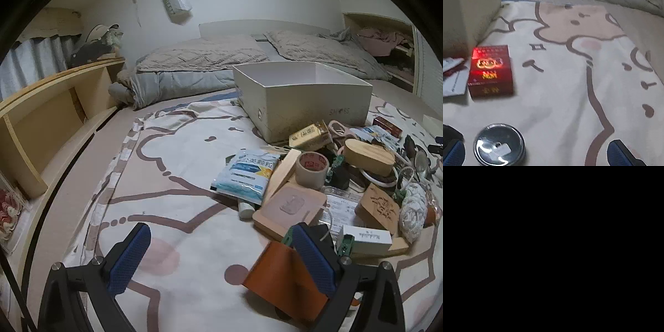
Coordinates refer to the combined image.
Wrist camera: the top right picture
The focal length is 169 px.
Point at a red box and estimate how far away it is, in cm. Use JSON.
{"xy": [491, 72], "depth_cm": 20.4}
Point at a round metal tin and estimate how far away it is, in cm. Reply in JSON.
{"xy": [498, 149], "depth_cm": 14.3}
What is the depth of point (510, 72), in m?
0.209
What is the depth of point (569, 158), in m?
0.152
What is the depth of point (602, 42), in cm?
32.6
